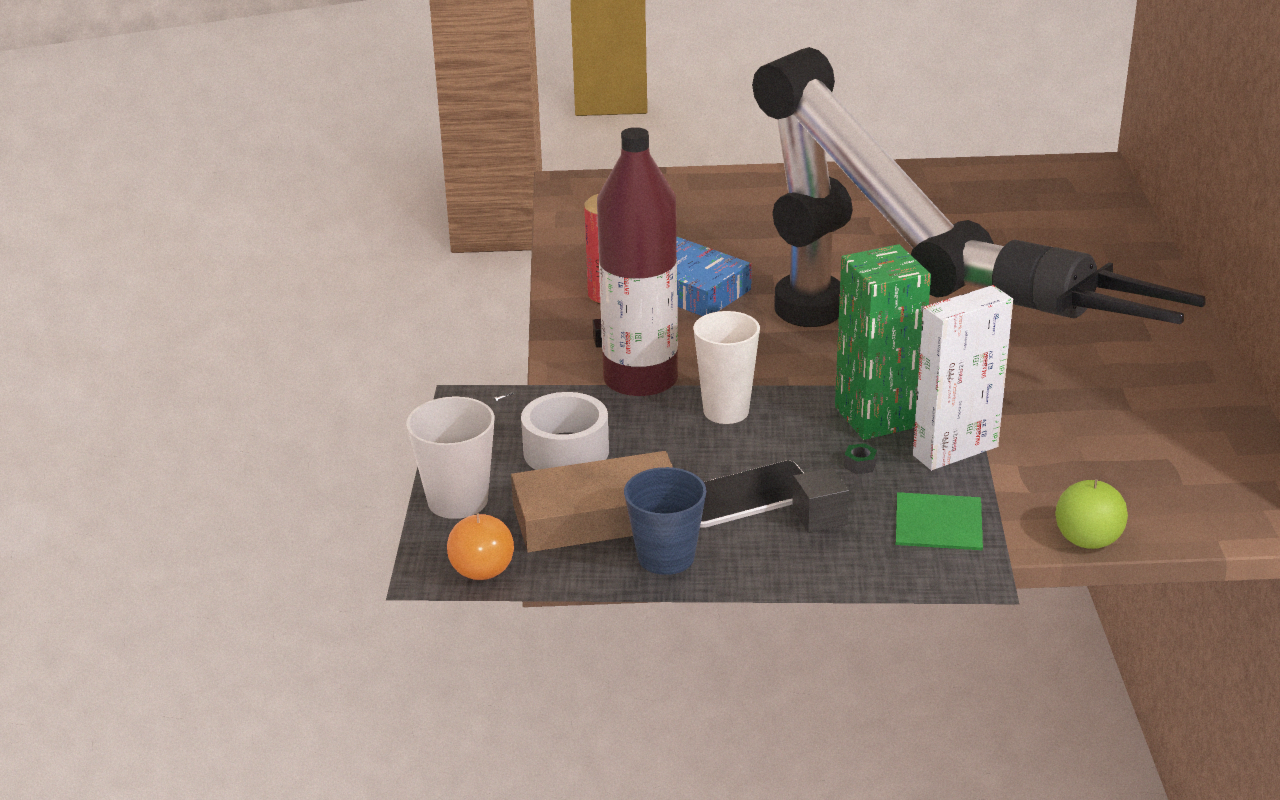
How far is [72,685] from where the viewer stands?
2.79m

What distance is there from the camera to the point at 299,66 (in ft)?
15.74

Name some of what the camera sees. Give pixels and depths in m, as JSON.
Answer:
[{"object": "cup", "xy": [726, 363], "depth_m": 2.041}]

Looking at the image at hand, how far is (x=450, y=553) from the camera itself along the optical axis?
1.84 m

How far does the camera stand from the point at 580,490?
1.92 metres

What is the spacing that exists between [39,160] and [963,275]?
2944 mm

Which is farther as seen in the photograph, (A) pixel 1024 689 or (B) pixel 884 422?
(A) pixel 1024 689

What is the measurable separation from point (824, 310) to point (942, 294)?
23.6 centimetres

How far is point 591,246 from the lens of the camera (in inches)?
89.96

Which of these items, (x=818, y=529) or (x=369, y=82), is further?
(x=369, y=82)

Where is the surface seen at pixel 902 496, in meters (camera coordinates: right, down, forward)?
(0.278, 0.102, 1.964)

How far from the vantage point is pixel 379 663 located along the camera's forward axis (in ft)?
9.25

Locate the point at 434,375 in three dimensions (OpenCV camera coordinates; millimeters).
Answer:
(-389, -46, 3512)

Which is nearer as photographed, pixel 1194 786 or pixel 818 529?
pixel 818 529

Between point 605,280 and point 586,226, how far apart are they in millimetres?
210

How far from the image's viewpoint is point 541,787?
259.0cm

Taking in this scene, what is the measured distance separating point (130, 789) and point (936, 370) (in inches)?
53.11

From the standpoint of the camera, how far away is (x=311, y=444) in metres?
3.32
